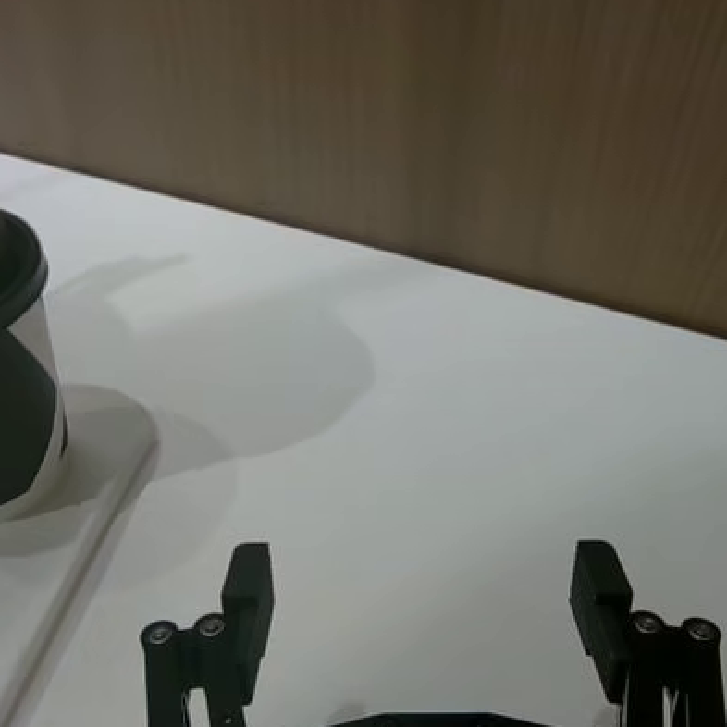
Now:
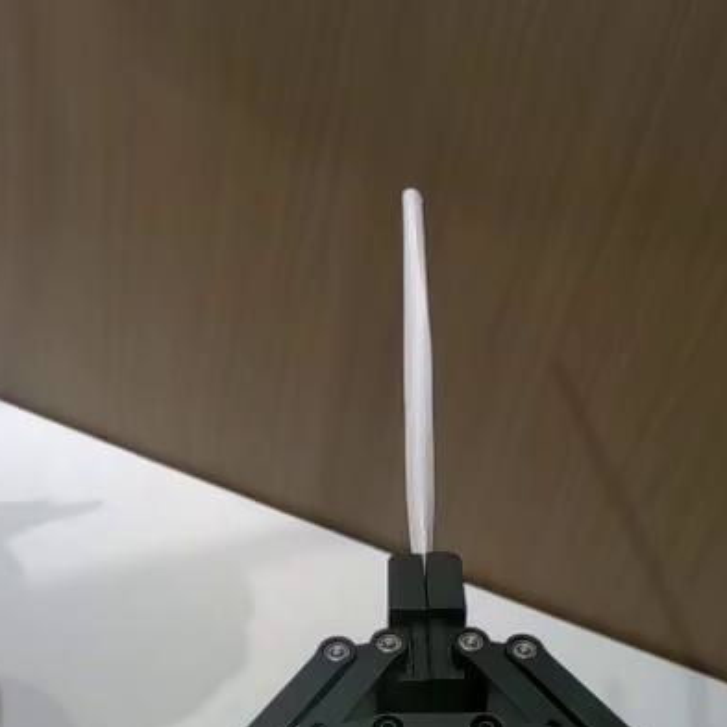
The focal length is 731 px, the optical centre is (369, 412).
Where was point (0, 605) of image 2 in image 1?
[138, 351]
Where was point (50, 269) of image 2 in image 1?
[120, 18]
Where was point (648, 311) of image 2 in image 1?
out of view
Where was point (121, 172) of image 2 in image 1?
out of view
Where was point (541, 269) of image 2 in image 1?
out of view
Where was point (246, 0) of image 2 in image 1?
out of view
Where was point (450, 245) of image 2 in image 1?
out of view
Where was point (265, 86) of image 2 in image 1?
out of view
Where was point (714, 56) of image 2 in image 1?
out of view
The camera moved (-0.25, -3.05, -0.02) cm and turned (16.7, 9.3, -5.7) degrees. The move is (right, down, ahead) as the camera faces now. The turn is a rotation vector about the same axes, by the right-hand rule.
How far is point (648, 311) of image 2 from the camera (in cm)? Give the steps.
In image 1: out of view, so can't triangulate
Estimated depth ~ 31.4 cm
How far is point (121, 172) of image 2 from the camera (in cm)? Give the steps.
In image 1: out of view, so can't triangulate
Estimated depth ~ 38.7 cm
